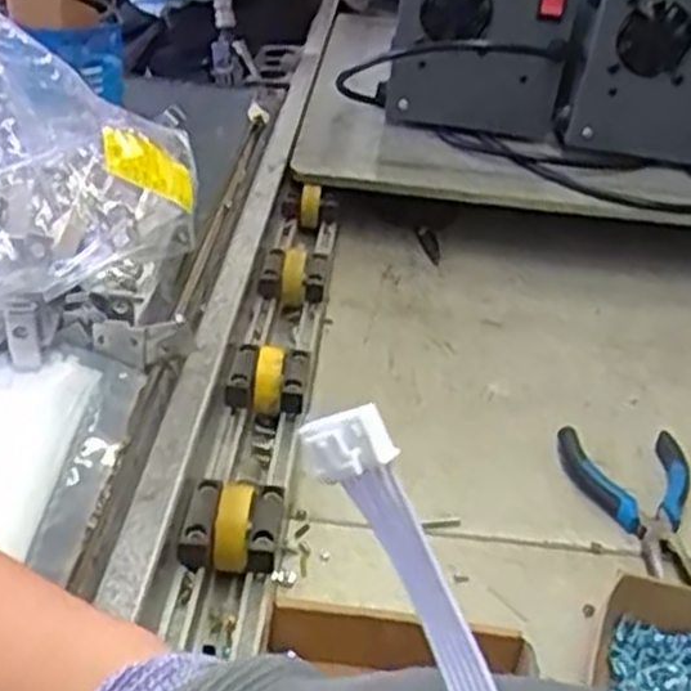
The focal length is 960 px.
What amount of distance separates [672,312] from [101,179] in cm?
52.6

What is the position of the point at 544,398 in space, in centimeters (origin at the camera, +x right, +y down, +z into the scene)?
(15.2, 4.0, 73.6)

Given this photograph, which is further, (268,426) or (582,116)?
(582,116)

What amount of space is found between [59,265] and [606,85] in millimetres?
567

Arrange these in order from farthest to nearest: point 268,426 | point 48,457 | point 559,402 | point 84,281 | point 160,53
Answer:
point 160,53
point 559,402
point 268,426
point 84,281
point 48,457

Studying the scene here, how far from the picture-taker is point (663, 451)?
2.248ft

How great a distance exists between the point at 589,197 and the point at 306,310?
304 mm

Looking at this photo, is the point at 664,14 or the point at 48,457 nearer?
the point at 48,457

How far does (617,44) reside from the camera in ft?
2.830

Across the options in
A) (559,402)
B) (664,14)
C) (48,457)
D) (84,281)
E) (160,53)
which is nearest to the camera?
(48,457)

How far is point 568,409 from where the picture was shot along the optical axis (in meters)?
0.727

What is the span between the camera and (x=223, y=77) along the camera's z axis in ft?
3.566

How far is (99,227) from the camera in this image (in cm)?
60.4

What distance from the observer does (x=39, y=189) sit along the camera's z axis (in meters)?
0.566

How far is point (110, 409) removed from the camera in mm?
543

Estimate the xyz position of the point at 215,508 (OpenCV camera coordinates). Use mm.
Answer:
(-71, 90, 528)

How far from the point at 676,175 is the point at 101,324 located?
0.599m

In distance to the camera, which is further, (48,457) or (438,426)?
(438,426)

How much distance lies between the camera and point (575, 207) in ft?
2.906

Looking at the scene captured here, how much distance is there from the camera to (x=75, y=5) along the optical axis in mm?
828

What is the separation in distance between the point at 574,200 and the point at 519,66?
0.135 meters

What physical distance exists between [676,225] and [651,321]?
96 millimetres

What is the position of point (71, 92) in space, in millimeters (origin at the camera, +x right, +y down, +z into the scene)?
(-195, -181, 683)
